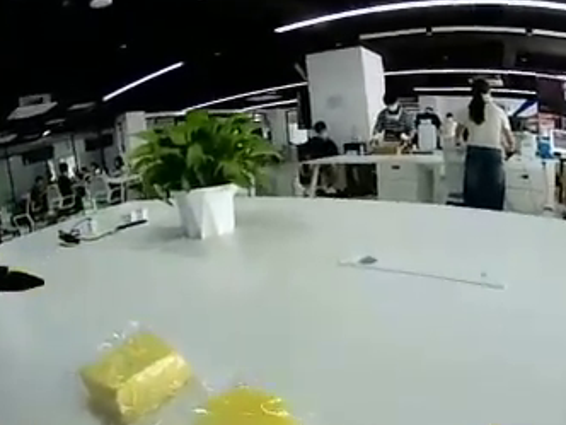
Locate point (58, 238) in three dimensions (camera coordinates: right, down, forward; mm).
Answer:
(-881, 66, 1224)

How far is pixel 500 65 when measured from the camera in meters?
4.87

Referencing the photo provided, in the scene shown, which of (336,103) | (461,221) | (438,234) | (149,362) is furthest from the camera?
(336,103)

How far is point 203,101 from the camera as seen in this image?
19.223ft

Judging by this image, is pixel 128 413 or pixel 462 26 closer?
pixel 128 413

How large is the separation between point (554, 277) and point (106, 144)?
645.3 centimetres

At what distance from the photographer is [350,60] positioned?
507.6cm

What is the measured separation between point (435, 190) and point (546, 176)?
1.12 metres

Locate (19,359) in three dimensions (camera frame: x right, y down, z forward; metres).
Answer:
(-0.366, 0.185, 0.368)

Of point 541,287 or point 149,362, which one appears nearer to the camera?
point 149,362

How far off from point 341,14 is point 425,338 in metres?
4.22

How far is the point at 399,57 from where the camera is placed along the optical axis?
5.62 meters

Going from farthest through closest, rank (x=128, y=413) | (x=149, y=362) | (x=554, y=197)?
(x=554, y=197), (x=149, y=362), (x=128, y=413)

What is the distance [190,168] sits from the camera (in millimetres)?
845

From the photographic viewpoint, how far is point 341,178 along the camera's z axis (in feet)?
14.04

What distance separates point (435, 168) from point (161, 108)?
4.64 meters

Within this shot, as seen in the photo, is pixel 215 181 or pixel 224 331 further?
pixel 215 181

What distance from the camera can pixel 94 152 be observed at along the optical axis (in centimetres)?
560.8

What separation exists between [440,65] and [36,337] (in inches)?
252.44

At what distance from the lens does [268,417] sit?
0.720 feet

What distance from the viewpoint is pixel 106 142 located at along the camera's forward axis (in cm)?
572.7

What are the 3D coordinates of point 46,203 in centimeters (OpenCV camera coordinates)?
(-374.0, -30.1, 488.2)

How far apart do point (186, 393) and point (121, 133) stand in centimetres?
597.2
